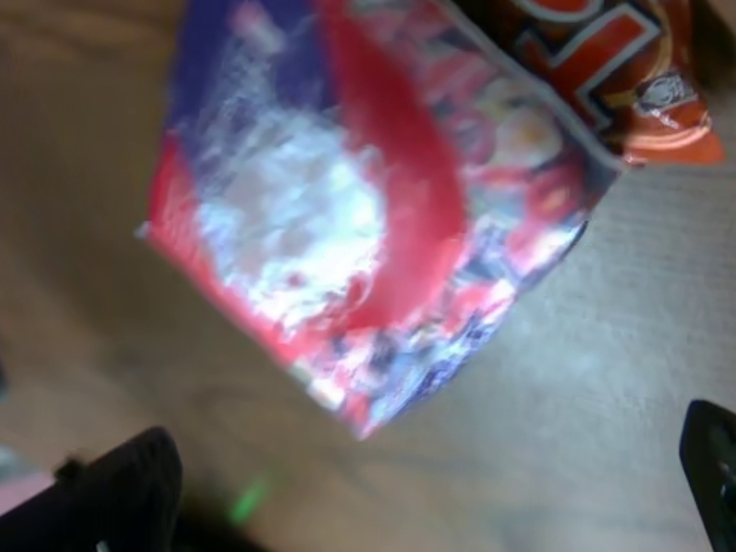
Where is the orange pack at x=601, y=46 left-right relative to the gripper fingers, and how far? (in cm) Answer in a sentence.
Compared with the fingertips, the orange pack at x=601, y=46 sits off to the side by 4.5 cm right.

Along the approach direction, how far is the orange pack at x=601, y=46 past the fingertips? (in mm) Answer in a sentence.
Along the gripper's pointing direction, the orange pack at x=601, y=46 lies ahead of the fingertips by 61 mm.

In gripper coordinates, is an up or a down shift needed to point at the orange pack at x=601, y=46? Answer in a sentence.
For pointing at the orange pack at x=601, y=46, the required vertical shift in the gripper frame is up.

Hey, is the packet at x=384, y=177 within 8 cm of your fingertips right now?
yes

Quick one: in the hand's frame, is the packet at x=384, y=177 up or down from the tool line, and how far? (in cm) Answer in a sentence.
In the end effector's frame, the vertical correction needed to align with the packet at x=384, y=177 is 4.3 cm up.

